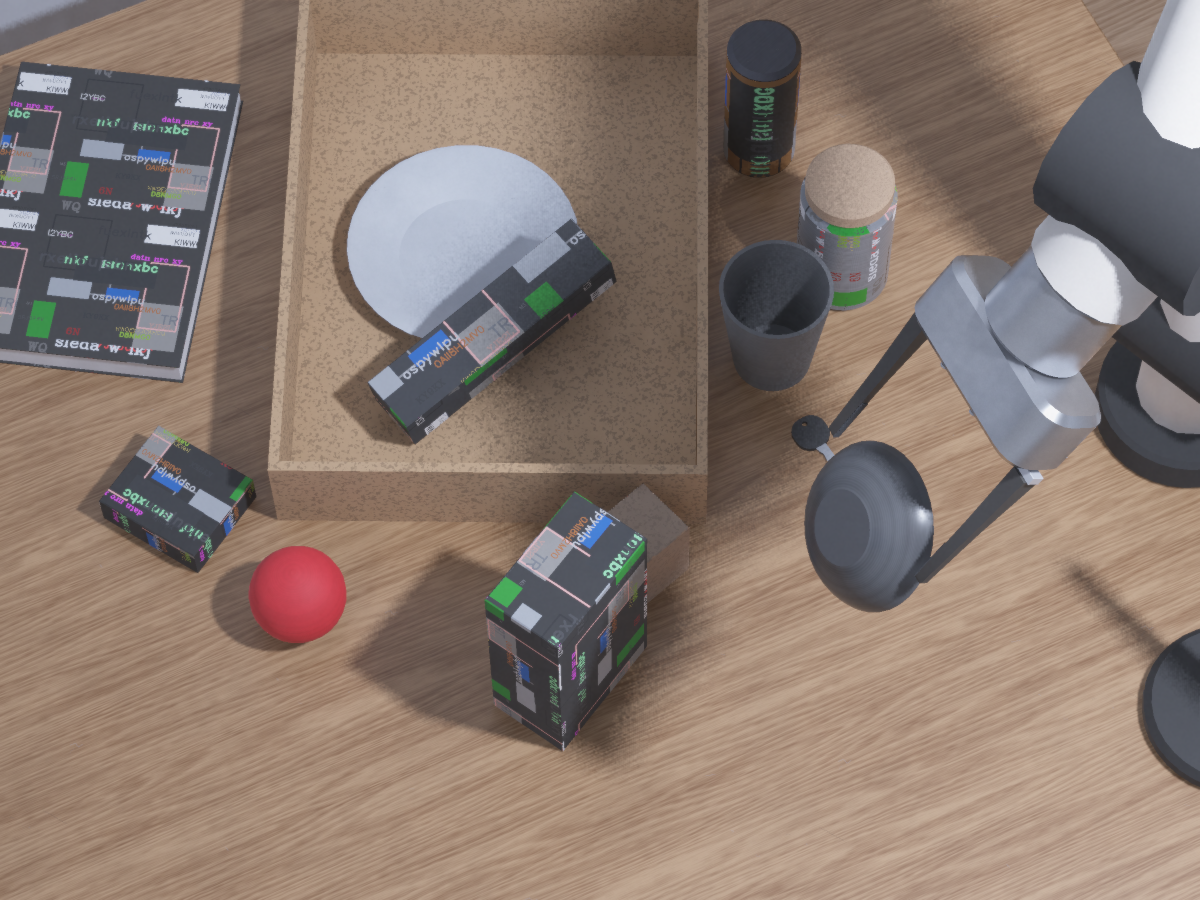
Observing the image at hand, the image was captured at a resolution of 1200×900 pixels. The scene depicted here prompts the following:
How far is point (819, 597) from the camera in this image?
2.42 meters

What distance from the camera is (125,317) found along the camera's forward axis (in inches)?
98.81

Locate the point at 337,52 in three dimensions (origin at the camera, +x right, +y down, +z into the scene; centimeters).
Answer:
(-19.8, -29.9, 263.8)

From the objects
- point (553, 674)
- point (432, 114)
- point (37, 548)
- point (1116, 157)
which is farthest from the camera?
point (432, 114)

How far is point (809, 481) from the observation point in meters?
2.47

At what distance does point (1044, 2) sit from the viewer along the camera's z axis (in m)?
2.66

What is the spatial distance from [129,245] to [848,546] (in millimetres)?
725

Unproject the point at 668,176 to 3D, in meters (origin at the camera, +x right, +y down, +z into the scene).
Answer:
(0.051, -0.202, 2.585)

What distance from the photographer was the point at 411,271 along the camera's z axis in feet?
8.35

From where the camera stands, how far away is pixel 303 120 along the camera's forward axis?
253.9 centimetres

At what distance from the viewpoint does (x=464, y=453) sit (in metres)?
2.48

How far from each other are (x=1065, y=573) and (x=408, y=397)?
47.3 centimetres

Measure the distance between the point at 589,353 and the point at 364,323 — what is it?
0.539ft

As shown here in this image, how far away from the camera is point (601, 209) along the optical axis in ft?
8.44

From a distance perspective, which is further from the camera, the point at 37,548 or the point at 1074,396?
the point at 37,548

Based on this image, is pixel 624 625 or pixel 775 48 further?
pixel 775 48

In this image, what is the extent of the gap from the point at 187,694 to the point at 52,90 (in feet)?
1.63

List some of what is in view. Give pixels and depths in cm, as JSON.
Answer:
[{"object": "can", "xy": [761, 98], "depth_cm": 249.0}]
